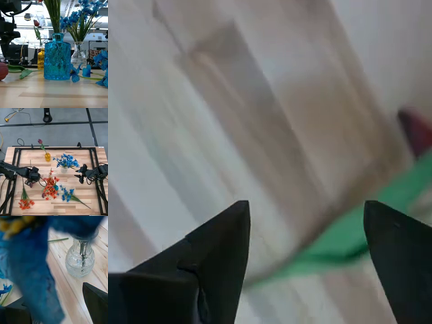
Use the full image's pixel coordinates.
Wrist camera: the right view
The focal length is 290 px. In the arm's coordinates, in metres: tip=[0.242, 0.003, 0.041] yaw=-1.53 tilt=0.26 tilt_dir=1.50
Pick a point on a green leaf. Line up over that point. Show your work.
Green leaf: pixel (347, 236)
Going straight down, the gripper lands at: (323, 172)
Error right in the picture ≈ 0.015 m
Error up in the picture ≈ -0.037 m
Picture right, in the arm's axes = (cos(yaw), sin(yaw)) = (cos(-1.53), sin(-1.53)) = (0.041, -0.999)
Picture up, in the arm's axes = (-sin(yaw), cos(yaw)) = (0.999, 0.041)
Move = error right * picture right + error up * picture up = 0.015 * (0.041, -0.999) + (-0.037) * (0.999, 0.041) = (-0.036, -0.017) m
New position = tip + move = (0.242, 0.003) + (-0.036, -0.017) = (0.206, -0.014) m
Length of the move = sqrt((-0.036)^2 + (-0.017)^2) = 0.040 m
Lined up already (within 0.02 m)? 0.040 >= 0.02, so no
